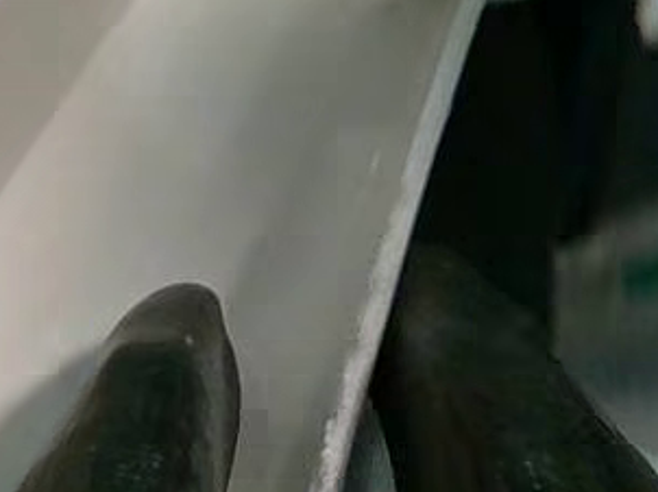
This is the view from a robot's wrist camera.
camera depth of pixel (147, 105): 0.145 m
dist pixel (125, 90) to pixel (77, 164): 0.019 m
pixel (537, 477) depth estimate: 0.065 m
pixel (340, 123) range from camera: 0.148 m
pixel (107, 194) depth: 0.132 m
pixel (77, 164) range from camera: 0.134 m
